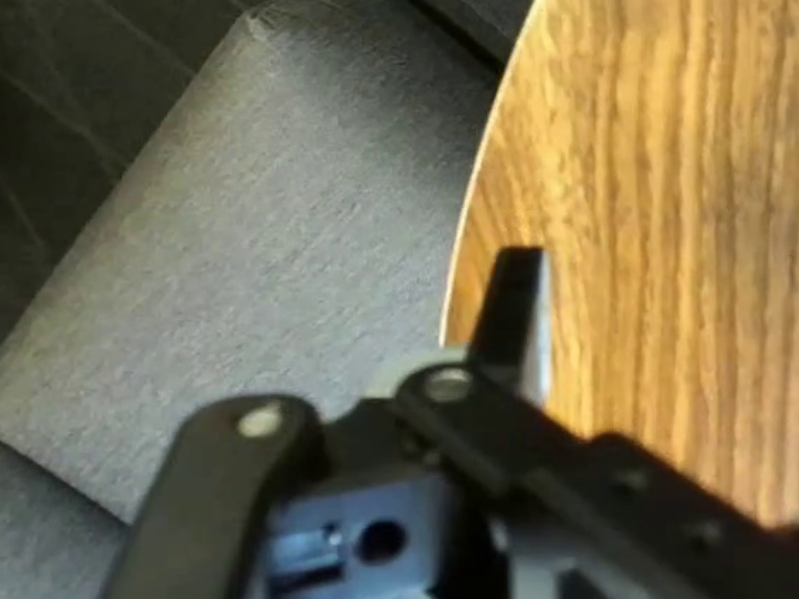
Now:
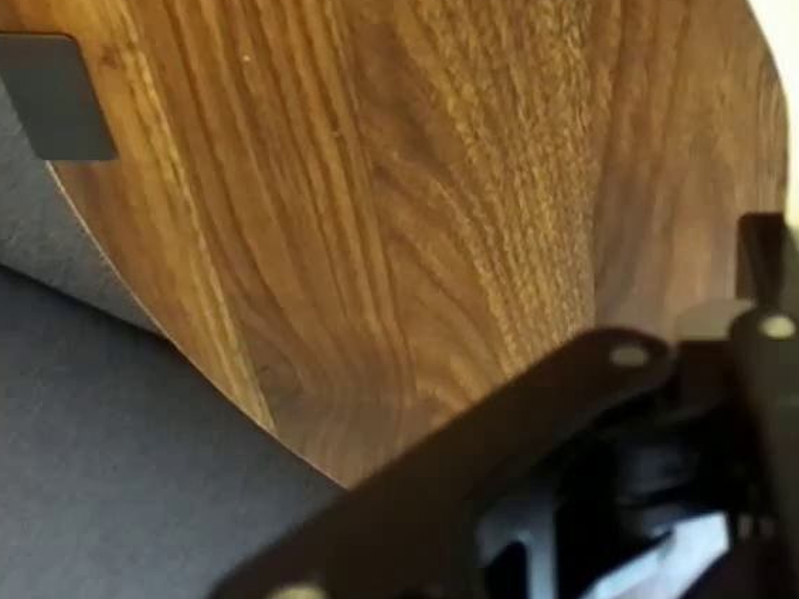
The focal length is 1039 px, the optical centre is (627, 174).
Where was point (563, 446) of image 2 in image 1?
on the gripper
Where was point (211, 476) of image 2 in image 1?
out of view
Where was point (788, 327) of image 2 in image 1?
on the gripper
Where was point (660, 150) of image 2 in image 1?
out of view
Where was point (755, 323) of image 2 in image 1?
on the gripper
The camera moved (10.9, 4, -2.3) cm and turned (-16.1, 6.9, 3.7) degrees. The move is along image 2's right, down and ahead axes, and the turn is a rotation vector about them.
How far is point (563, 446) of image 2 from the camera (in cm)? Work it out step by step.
Same point in image 1: it moves with the camera, so can't triangulate
Estimated depth ≈ 10.4 cm
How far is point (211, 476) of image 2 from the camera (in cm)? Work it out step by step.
Same point in image 1: out of view, so can't triangulate
Estimated depth ≈ 137.1 cm
